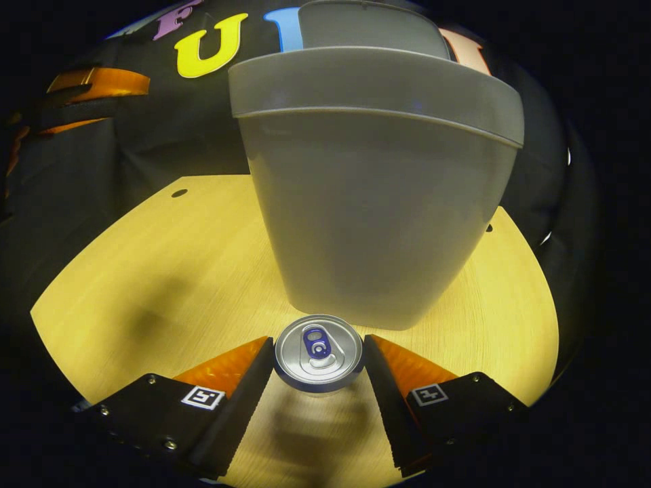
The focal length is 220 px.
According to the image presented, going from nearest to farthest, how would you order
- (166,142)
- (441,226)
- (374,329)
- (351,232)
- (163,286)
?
(441,226), (351,232), (374,329), (163,286), (166,142)

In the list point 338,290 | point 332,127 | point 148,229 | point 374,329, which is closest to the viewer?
point 332,127

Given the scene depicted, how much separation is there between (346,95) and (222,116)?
686 millimetres

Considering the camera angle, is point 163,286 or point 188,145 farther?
point 188,145

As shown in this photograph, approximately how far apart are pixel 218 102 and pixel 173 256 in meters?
0.569

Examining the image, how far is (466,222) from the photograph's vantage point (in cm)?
11.2

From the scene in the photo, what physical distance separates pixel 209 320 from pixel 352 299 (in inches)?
7.20

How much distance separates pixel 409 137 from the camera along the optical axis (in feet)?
0.280

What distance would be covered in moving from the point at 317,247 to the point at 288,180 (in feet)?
0.195

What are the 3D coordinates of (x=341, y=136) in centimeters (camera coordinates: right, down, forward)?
(0.8, -5.9, 9.4)

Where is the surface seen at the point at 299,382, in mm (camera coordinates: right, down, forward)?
(-15, 97, 108)

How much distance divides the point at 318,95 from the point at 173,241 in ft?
1.342

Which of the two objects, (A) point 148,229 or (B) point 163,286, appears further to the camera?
(A) point 148,229

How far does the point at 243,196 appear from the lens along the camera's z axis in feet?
1.600

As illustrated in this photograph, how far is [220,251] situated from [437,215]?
33.0 cm

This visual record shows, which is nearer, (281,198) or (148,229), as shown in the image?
(281,198)

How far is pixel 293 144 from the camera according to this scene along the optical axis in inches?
4.05

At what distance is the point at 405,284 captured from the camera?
0.162 metres

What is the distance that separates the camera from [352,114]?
3.28 inches

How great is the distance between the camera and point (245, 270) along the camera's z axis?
30.4cm

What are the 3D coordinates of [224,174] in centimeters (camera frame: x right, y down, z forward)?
(-33.5, -26.5, 63.5)

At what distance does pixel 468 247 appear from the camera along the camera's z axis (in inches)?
5.09

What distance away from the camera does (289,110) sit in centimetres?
8.8
